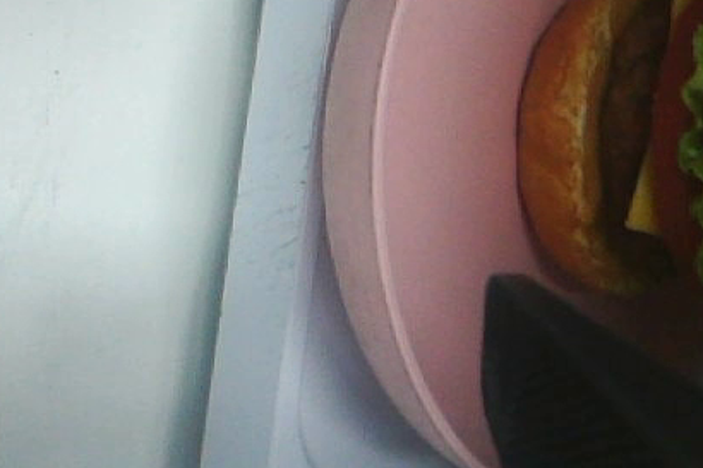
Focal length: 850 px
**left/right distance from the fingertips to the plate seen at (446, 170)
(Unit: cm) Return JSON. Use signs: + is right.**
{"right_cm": 6.9}

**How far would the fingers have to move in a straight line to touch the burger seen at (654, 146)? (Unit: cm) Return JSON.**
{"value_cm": 16.7}

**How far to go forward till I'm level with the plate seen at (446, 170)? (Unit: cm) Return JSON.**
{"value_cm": 13.3}

